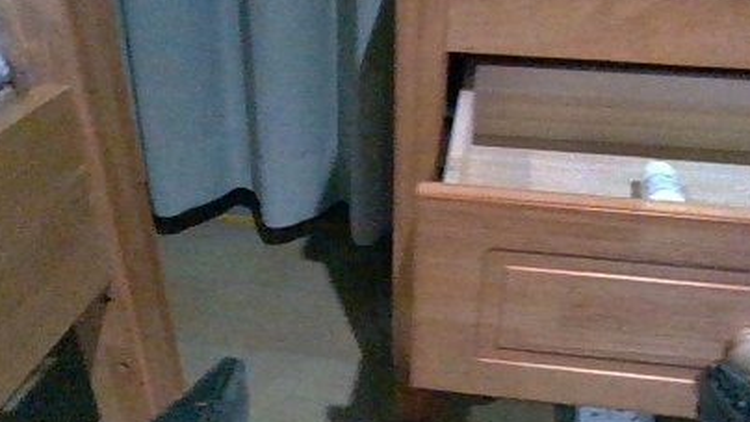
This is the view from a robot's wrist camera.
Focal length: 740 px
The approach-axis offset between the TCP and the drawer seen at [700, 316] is 24.6 centimeters.
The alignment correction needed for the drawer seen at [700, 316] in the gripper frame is 15.3 centimeters to the right and 17.0 centimeters down.
